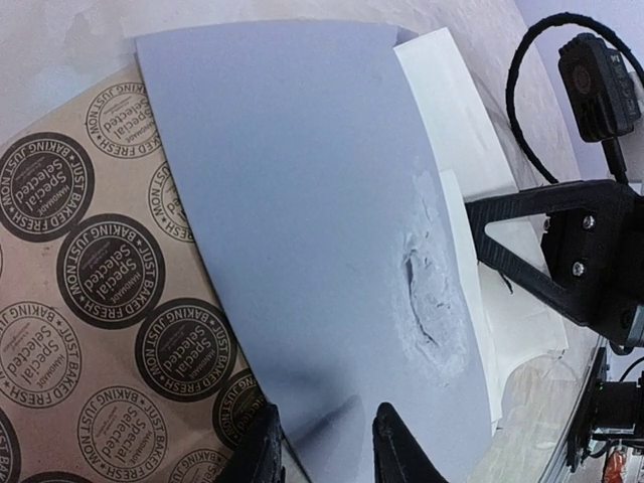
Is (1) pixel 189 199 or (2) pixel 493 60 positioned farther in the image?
(2) pixel 493 60

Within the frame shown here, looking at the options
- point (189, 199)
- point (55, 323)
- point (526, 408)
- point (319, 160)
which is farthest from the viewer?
point (526, 408)

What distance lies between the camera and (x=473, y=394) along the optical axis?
0.155 m

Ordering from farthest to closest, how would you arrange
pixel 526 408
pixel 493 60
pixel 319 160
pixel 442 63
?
pixel 493 60, pixel 526 408, pixel 442 63, pixel 319 160

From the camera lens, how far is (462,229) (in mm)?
146

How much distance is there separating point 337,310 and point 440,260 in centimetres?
5.5

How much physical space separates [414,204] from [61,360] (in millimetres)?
129

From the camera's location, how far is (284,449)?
96 millimetres

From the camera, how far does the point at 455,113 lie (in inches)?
5.55

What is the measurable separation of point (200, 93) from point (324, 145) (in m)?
0.045

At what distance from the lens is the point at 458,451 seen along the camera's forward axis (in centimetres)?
14.8

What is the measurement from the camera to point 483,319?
0.157m

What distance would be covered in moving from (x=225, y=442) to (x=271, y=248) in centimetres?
5.8

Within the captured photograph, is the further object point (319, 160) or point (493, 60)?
point (493, 60)

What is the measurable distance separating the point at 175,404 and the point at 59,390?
0.099ft

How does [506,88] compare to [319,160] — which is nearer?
[319,160]

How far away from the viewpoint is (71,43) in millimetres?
72

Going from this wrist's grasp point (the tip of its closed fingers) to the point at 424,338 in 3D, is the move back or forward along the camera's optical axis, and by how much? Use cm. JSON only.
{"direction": "forward", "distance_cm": 4.1}

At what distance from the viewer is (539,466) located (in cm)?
22.9

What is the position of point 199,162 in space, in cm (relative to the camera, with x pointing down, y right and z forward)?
(-2.2, -3.4, 9.2)

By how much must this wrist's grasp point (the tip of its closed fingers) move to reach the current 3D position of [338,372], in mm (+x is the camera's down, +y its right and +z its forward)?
(-8, 4, 17)

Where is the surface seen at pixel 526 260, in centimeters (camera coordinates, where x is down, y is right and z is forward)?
(0.8, 9.2, 14.3)

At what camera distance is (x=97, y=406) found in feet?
0.221

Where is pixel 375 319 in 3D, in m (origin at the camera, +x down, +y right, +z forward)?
(0.027, 0.018, 0.122)

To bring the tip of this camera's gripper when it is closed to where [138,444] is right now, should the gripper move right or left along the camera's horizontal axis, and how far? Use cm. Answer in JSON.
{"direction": "left", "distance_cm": 4.8}

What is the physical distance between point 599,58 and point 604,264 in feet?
0.315

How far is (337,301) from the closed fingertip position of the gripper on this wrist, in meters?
0.037
